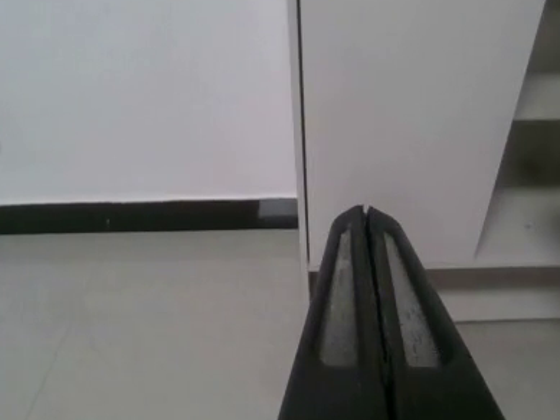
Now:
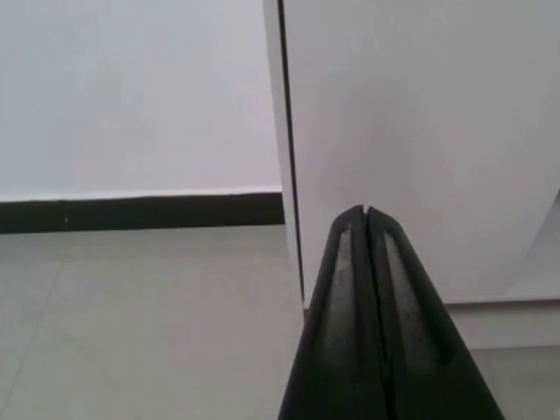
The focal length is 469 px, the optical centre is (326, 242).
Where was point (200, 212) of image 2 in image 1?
[222, 215]
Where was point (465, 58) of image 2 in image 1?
[422, 59]
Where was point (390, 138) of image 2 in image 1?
[375, 118]
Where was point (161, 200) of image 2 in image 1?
[191, 204]
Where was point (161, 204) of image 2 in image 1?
[190, 208]
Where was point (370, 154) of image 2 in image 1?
[361, 130]
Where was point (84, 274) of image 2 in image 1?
[122, 264]
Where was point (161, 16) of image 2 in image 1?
[204, 51]
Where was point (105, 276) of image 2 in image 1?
[141, 266]
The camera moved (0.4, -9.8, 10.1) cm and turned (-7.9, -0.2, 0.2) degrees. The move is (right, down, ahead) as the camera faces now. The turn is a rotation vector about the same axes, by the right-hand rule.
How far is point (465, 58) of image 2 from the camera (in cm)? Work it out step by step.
In image 1: (422, 59)
Lens distortion: small
Corrected for the turn = (422, 59) rotated by (7.9, 0.2, -0.2) degrees = (429, -21)
Disparity in y = -21 - 58 = -79 px
Pixels from centre = -21 - 242 = -263 px
Depth = (focal length · move down - pixels from centre · move ahead) / disparity = (469 · (-9.8) - (-263) · 10.1) / (-79) = (-4596.2 - (-2656.3)) / (-79) = -1939.9 / (-79) = 24.6 cm
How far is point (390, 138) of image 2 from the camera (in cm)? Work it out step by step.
In image 1: (375, 118)
Lens distortion: small
Corrected for the turn = (375, 118) rotated by (7.9, 0.2, -0.2) degrees = (378, 45)
Disparity in y = 45 - 138 = -93 px
Pixels from centre = 45 - 242 = -197 px
Depth = (focal length · move down - pixels from centre · move ahead) / disparity = (469 · (-9.8) - (-197) · 10.1) / (-93) = (-4596.2 - (-1989.7)) / (-93) = -2606.5 / (-93) = 28.0 cm
